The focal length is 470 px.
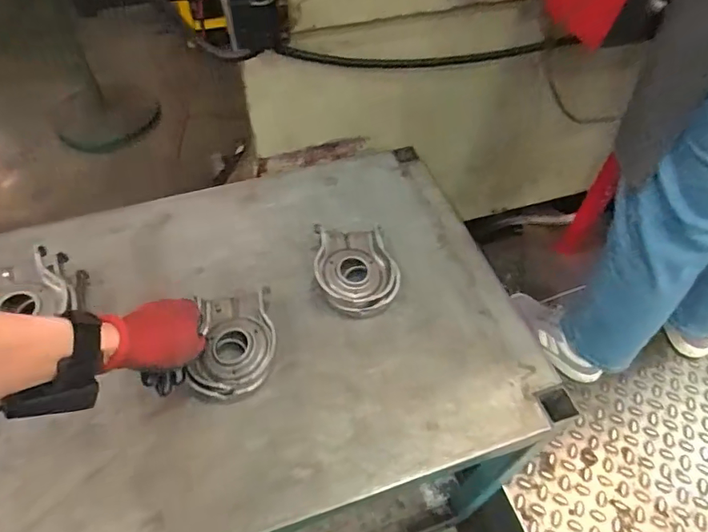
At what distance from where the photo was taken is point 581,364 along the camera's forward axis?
0.97 meters

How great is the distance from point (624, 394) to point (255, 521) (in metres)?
0.86

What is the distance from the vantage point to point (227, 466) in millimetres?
499

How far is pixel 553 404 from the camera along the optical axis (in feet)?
1.91

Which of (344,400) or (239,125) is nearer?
(344,400)

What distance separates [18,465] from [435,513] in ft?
2.64

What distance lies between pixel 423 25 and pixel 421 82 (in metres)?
0.10

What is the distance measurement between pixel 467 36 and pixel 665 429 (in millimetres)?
864

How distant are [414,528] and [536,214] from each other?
0.82 m

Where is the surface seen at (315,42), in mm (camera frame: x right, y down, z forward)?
(-54, -318, 673)

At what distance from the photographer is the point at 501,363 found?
1.872 feet

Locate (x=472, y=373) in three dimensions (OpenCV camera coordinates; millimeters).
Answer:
(141, 128, 559)

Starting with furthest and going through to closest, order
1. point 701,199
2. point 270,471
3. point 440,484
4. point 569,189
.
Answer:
point 569,189, point 440,484, point 701,199, point 270,471

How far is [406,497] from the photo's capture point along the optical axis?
1.03 m

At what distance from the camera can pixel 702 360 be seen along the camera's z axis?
1051 mm

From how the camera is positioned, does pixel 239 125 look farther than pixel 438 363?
Yes

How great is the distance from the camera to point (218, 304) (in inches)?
23.07

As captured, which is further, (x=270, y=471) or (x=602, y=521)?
(x=602, y=521)

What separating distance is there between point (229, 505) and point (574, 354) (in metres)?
0.76

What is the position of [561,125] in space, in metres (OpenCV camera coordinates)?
(0.428, -0.290, 0.975)

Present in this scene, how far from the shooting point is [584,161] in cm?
109.2

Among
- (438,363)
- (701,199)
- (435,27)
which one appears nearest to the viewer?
(438,363)

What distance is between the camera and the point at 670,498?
0.89m
